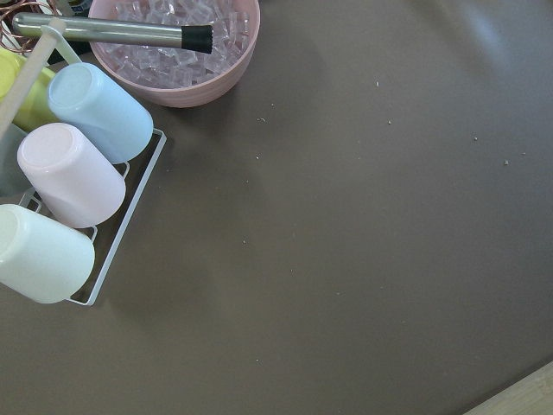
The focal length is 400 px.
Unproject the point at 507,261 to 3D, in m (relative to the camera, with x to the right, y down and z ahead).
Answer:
(0.274, 0.061, 0.476)

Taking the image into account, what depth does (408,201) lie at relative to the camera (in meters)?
0.497

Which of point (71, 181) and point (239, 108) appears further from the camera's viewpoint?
point (239, 108)

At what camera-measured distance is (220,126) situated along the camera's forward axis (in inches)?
20.67

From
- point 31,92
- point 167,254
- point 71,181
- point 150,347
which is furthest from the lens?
point 167,254

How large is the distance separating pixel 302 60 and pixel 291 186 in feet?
0.614

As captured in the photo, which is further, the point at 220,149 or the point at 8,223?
the point at 220,149

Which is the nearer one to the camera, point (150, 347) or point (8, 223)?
point (8, 223)

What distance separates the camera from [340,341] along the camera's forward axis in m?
0.448

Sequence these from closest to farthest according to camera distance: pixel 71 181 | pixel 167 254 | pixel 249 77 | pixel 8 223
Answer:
pixel 8 223 < pixel 71 181 < pixel 167 254 < pixel 249 77

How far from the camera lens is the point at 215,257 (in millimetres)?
475

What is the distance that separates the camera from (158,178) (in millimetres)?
503

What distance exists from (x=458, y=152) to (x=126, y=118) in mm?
400

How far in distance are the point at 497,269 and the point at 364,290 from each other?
161 millimetres

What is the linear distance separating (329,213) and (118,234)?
0.833 ft

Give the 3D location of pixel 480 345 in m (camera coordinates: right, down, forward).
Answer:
(0.228, 0.151, 0.448)

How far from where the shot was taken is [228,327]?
451 millimetres

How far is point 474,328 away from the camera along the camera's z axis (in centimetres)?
45.3

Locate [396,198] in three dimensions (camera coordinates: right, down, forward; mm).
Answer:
(148, -14, 498)

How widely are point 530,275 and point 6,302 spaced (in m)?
0.609

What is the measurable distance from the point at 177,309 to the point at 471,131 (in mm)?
432

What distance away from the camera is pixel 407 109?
1.757ft

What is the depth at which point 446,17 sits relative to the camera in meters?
0.581
